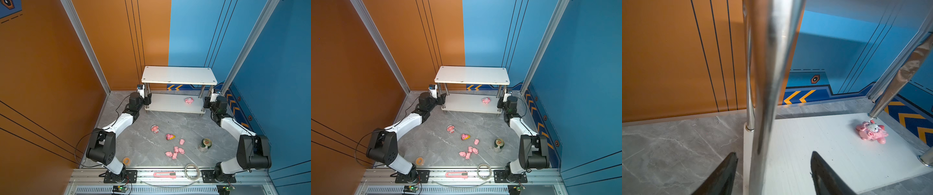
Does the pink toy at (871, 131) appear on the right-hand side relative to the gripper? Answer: yes
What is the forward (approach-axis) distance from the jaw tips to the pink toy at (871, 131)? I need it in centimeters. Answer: about 17.5 centimeters
